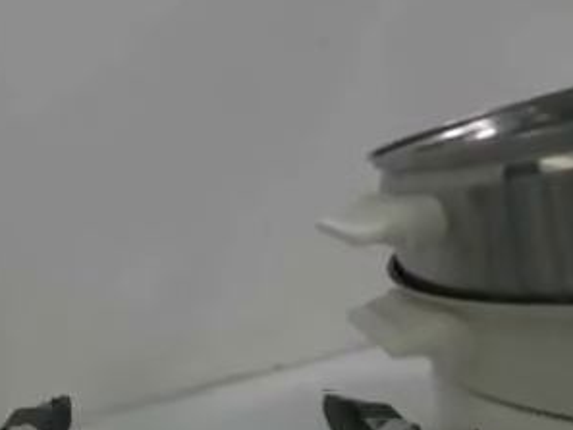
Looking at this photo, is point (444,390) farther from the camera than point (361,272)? no
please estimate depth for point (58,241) 64.8 centimeters
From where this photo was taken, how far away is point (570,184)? 27.2 centimeters
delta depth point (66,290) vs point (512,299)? 35.6 centimeters
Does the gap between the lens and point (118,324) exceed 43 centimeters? yes
